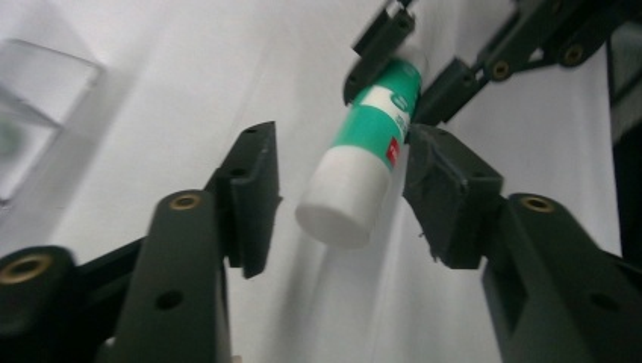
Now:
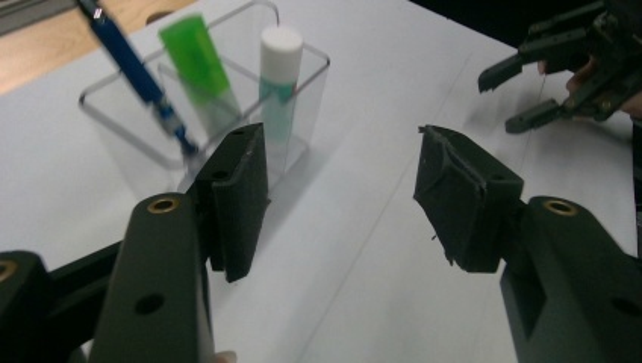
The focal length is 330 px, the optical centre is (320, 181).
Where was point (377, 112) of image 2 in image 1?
out of view
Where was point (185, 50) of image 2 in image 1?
out of view
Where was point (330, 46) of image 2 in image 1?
out of view
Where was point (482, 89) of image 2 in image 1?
out of view
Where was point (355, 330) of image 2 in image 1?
hidden
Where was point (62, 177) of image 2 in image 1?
out of view
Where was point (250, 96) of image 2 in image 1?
out of view
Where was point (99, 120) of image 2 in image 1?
out of view
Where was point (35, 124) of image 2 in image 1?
out of view
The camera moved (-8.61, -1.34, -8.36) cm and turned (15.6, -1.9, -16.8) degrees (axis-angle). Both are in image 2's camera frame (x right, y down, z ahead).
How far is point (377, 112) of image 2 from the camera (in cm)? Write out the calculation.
Same point in image 1: out of view, so can't triangulate
Depth by eye ≈ 31.9 cm
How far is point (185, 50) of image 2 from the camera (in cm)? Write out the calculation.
Same point in image 1: out of view, so can't triangulate
Depth by eye ≈ 15.1 cm
